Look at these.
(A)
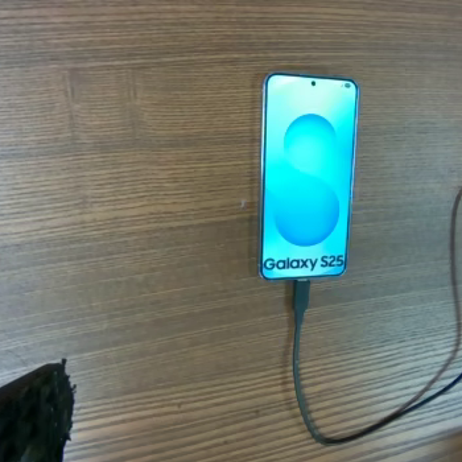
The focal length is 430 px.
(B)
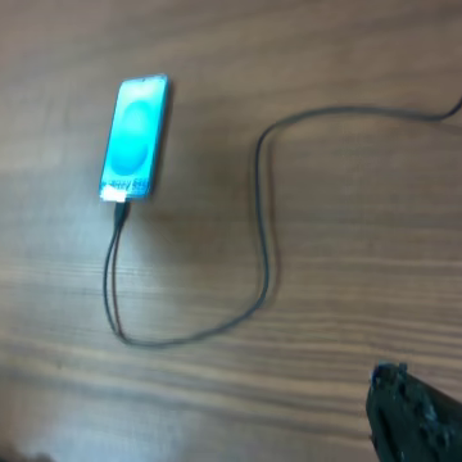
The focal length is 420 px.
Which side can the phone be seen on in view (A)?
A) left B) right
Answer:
B
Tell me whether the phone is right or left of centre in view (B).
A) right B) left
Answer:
B
